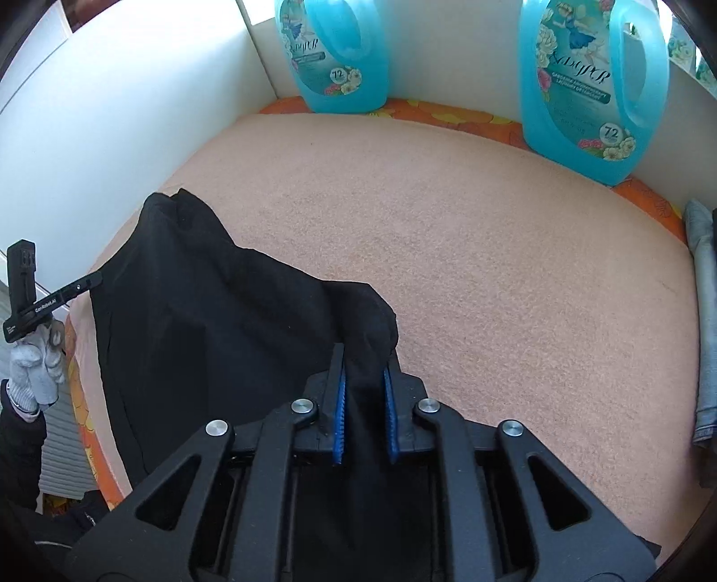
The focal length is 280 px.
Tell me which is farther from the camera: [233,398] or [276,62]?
[276,62]

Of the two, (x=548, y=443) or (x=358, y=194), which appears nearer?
(x=548, y=443)

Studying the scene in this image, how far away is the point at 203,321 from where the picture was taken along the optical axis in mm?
170

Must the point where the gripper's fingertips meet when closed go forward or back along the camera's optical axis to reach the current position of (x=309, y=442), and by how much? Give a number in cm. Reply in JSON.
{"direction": "back", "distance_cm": 6.3}

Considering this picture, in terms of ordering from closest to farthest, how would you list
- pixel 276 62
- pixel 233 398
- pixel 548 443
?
1. pixel 548 443
2. pixel 233 398
3. pixel 276 62

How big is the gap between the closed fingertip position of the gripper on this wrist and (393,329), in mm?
24

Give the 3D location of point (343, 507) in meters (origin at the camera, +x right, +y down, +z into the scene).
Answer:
(-0.008, 0.106, 0.098)

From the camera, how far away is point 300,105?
1.362 feet

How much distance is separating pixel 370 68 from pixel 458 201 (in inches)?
9.40

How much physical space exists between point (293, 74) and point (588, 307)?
18.46 inches

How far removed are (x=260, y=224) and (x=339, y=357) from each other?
179 mm

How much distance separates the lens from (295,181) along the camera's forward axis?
269 mm

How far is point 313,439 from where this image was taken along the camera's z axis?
0.068 metres

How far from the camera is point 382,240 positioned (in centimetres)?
20.4

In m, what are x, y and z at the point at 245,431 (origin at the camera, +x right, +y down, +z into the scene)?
(-0.034, 0.044, 0.069)

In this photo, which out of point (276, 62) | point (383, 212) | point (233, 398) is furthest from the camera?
point (276, 62)

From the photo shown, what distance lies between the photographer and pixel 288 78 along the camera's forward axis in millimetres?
425

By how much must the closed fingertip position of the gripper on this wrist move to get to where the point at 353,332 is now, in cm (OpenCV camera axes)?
(-0.5, -1.1, 1.3)

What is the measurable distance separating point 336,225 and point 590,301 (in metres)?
0.206

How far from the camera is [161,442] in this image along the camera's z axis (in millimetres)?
133

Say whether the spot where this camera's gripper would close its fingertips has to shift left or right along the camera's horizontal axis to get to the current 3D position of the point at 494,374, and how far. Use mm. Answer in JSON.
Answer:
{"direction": "right", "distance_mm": 76}

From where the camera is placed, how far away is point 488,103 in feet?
0.905

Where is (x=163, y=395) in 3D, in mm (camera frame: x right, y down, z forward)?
(-142, 82, 150)

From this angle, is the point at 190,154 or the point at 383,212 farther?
the point at 190,154

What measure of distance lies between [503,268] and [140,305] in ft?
0.975

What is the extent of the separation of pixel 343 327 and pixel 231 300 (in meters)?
0.090

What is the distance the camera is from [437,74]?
0.930ft
